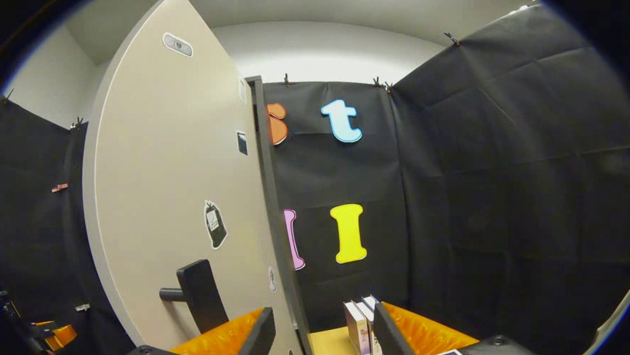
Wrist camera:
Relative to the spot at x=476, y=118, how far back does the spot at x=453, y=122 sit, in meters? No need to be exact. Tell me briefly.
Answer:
I'd say 0.13m.
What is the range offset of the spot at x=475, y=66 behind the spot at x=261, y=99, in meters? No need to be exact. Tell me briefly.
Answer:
It's 0.18m deeper.
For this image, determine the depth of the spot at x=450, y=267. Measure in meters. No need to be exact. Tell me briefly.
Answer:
I'd say 0.84m.
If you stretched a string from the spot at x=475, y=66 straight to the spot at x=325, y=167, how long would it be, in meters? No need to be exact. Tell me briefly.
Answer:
Approximately 0.87m.
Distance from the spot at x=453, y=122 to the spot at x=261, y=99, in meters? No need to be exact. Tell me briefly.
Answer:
0.80m or so.
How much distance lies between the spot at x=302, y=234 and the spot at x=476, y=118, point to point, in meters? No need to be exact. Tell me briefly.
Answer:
roughly 0.94m
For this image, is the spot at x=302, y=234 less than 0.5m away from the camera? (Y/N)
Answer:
N
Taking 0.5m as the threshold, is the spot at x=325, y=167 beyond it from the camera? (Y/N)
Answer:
Y
